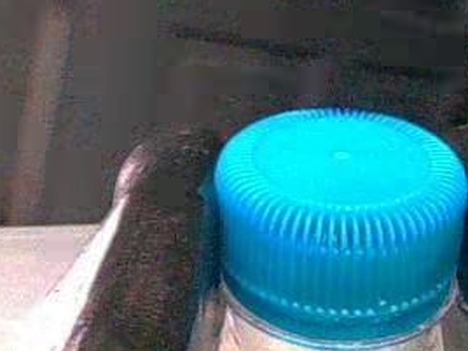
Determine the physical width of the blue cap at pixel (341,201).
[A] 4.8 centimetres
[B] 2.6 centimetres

B

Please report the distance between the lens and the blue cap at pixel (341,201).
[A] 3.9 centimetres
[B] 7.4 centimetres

B

